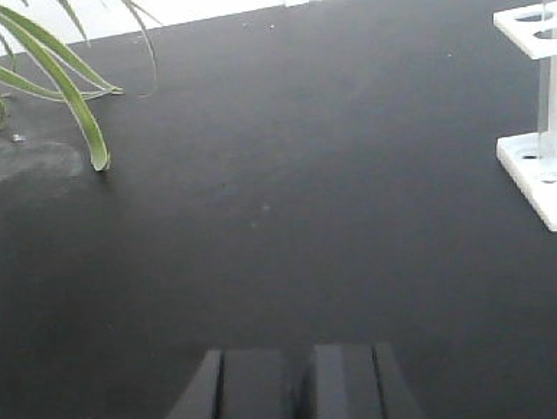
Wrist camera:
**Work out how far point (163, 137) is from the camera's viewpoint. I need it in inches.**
23.4 in

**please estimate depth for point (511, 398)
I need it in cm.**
29.3 cm

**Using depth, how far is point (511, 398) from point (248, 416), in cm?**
22.5 cm

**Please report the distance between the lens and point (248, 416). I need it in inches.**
3.9 in

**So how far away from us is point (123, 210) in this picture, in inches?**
19.5 in

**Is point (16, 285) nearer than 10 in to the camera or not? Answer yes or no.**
no

